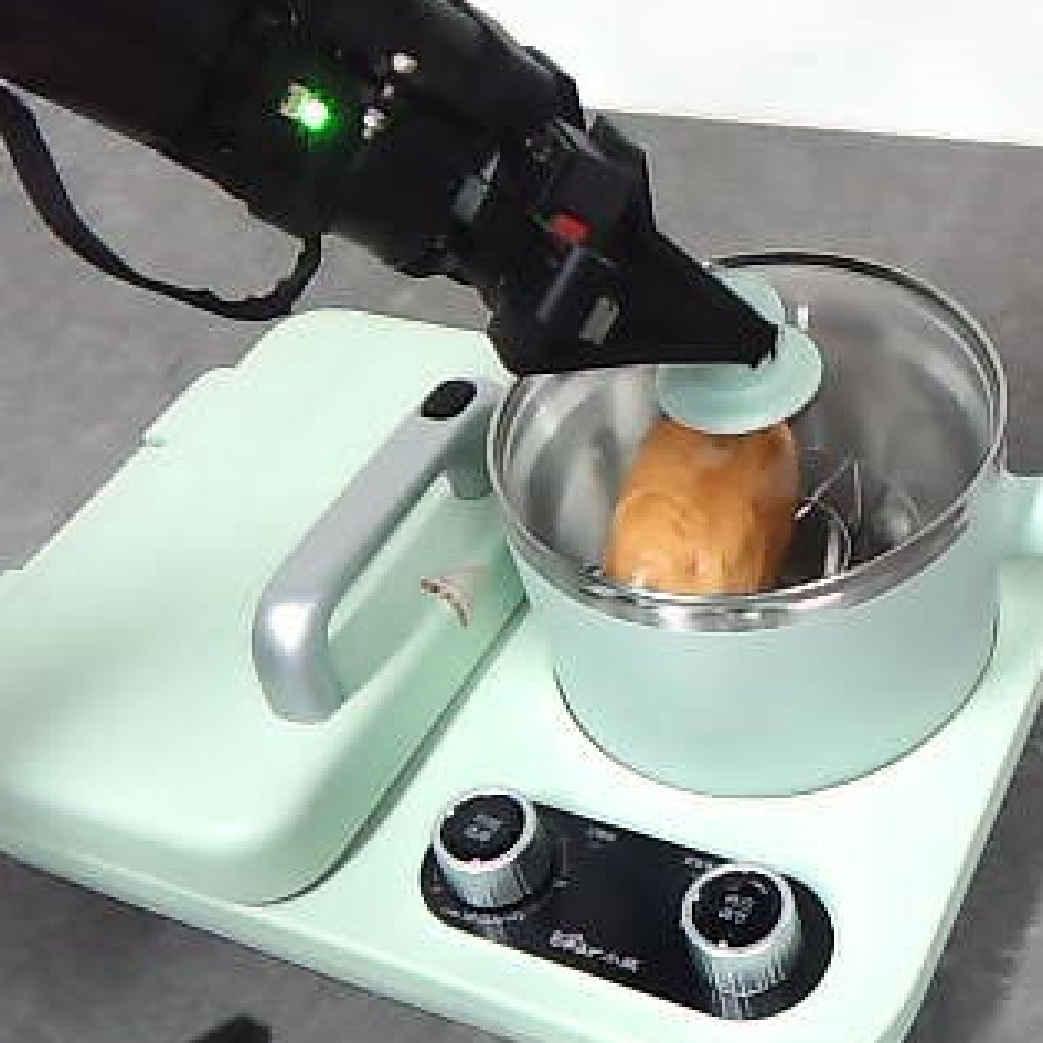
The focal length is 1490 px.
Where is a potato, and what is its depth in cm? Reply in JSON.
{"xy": [706, 501], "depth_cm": 44.1}
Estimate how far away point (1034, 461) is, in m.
0.64
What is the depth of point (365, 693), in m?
0.48
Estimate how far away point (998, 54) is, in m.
0.78
